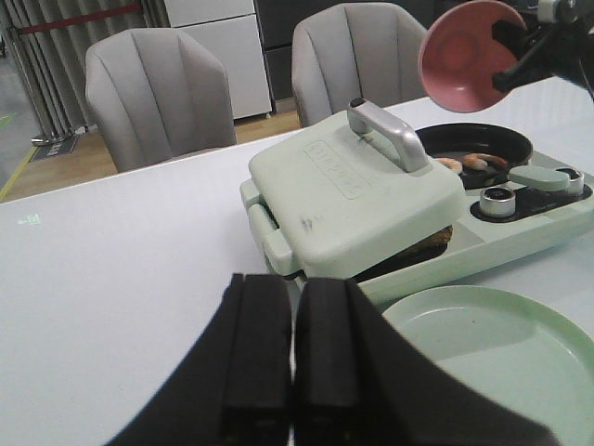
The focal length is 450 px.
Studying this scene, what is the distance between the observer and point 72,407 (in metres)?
0.406

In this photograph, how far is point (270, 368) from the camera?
0.262ft

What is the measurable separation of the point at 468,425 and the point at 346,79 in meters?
1.429

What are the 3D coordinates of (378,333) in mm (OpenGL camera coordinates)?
(15, -25, -87)

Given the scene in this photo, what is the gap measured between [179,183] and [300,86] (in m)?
0.620

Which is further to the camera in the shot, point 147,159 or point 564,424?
point 147,159

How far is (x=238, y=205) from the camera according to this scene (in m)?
0.694

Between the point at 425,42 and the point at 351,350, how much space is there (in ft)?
1.815

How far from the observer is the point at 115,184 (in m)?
0.831

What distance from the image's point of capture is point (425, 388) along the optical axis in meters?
0.069

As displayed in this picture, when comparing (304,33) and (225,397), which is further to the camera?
(304,33)

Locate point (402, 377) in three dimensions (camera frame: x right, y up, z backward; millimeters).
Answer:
(16, -28, -72)

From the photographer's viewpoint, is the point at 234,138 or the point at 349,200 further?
the point at 234,138

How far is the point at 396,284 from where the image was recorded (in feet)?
1.384

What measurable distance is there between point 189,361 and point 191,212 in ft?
2.087

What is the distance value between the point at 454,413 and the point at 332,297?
0.045m

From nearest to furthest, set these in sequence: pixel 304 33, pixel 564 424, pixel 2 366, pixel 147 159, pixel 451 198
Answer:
pixel 564 424 → pixel 451 198 → pixel 2 366 → pixel 304 33 → pixel 147 159

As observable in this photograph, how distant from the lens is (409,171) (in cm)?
43.3

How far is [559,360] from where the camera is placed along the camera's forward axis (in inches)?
14.57

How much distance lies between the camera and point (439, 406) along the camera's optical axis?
65mm

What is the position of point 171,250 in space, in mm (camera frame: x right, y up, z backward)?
(-169, -64, -611)

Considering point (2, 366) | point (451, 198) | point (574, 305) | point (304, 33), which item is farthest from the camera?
point (304, 33)

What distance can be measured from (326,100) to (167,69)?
0.637 m
